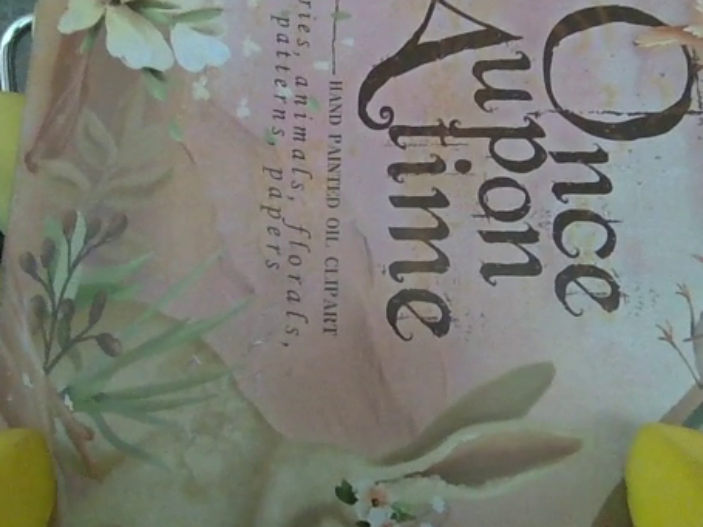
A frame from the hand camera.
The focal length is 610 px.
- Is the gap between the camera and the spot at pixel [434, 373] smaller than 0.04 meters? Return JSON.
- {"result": false}
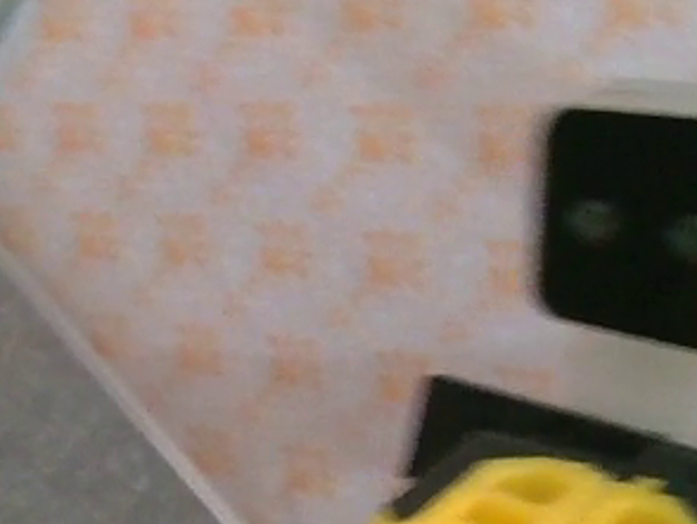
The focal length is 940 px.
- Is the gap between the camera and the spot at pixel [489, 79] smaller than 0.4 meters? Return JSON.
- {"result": false}
